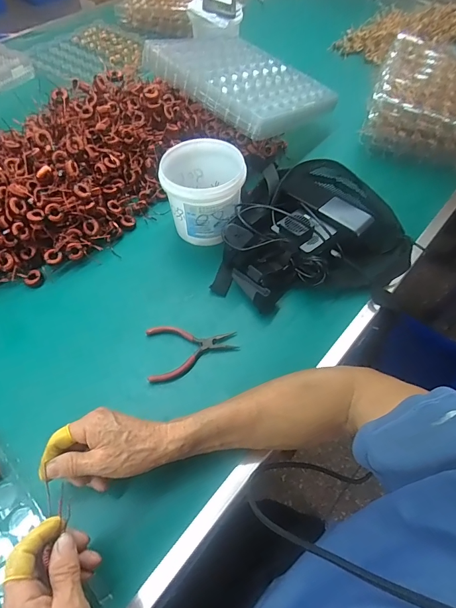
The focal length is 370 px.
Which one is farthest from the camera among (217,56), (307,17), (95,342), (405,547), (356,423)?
(307,17)

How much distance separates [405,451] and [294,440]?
0.142 meters

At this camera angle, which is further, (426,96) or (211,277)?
(426,96)

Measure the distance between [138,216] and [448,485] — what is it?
1.888ft

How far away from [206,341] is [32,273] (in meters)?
0.288

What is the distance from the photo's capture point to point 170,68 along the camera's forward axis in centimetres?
66.2

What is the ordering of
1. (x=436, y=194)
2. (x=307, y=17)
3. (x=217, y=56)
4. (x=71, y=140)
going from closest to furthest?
(x=71, y=140)
(x=436, y=194)
(x=217, y=56)
(x=307, y=17)

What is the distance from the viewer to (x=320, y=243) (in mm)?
537

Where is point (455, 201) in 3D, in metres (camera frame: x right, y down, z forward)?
(0.395, -0.179, 0.646)

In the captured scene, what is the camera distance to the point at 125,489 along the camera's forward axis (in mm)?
417

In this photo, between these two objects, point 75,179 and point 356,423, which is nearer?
point 356,423

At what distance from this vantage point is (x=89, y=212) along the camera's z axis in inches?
21.94

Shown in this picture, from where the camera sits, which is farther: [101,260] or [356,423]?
[101,260]

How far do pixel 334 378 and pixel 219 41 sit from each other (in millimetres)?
745

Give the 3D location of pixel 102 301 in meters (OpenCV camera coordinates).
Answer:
(-0.188, -0.003, 0.556)

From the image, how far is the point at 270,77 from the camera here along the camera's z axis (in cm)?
73.6

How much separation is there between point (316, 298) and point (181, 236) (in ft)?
0.788

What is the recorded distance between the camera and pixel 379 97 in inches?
26.84

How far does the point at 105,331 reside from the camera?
20.86 inches

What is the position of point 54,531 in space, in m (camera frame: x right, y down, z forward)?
(-0.152, 0.199, 0.326)

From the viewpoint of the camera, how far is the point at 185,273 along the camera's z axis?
584 millimetres

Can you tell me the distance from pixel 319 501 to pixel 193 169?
3.088 ft

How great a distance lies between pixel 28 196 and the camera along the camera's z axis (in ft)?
1.813
